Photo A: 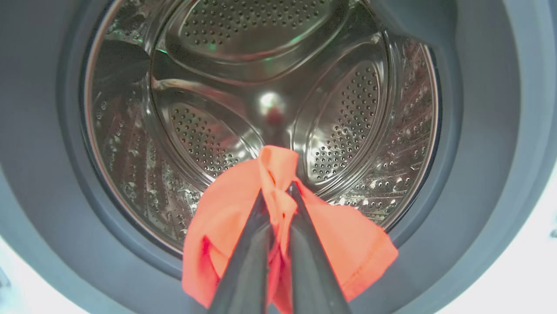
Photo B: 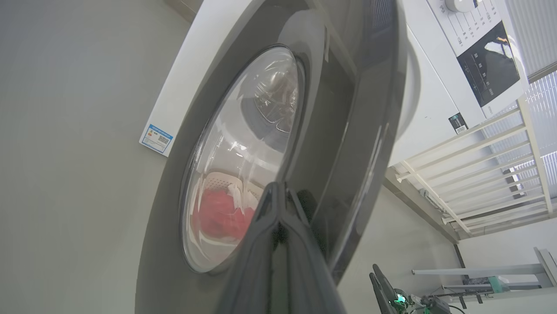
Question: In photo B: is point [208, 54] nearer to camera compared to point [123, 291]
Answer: yes

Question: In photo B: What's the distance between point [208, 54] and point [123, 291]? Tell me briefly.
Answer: approx 62.1 centimetres

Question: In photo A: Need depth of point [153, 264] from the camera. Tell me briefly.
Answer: I'd say 21.5 centimetres.

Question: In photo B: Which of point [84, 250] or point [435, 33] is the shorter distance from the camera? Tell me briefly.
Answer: Looks like point [435, 33].

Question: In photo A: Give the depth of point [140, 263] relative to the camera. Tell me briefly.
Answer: Somewhere near 20.6 centimetres.

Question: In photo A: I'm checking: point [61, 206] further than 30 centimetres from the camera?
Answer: no

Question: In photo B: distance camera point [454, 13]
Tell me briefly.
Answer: 37.6 centimetres or so.

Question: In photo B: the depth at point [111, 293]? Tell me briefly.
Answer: Roughly 51.0 centimetres from the viewpoint.

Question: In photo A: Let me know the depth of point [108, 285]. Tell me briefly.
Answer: I'd estimate 17.7 centimetres.

